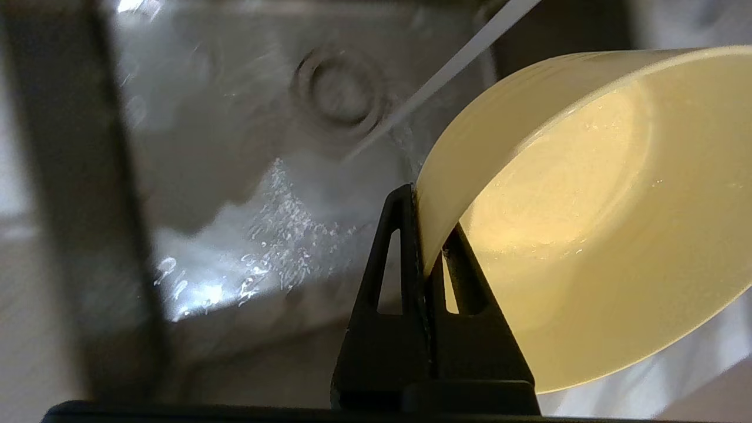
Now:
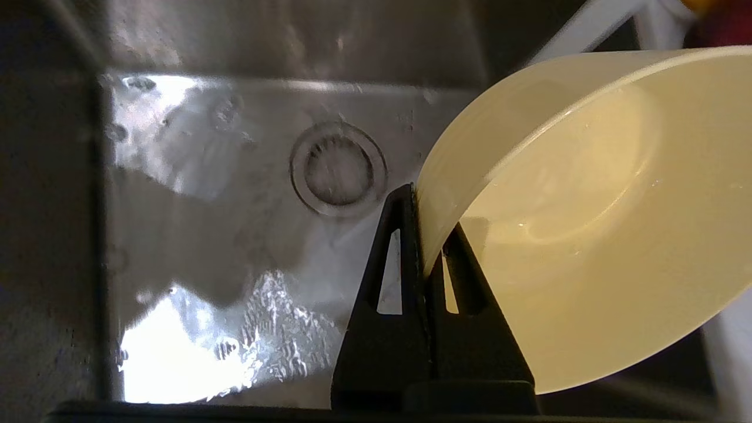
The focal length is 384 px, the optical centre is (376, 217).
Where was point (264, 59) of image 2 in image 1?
out of view
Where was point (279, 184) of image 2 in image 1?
[284, 106]
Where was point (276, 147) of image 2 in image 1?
[278, 69]
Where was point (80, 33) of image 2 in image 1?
out of view
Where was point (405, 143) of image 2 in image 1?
[399, 62]
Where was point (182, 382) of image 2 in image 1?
[219, 287]
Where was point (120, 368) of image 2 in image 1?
[163, 277]
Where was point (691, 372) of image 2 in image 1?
hidden
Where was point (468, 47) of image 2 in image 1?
out of view
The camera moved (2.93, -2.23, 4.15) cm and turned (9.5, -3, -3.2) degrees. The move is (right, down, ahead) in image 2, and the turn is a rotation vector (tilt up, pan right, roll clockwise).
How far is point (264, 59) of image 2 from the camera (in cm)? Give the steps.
Match in image 1: out of view, so can't triangulate
Depth ≈ 39.2 cm
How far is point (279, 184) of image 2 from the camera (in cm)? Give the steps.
Match in image 1: (284, 106)
Lens distortion: small
Corrected for the turn = (284, 106) rotated by (-9.5, 3, 3.2) degrees = (312, 169)
Disparity in x = 312 - 279 = 33 px
Pixels from centre = 312 - 376 = -64 px
Depth = (focal length × move right - pixels from centre × move ahead) / disparity = (384 × 2.93 - (-64) × 4.15) / 33 = (1125.12 - (-265.6)) / 33 = 1390.72 / 33 = 42.1 cm
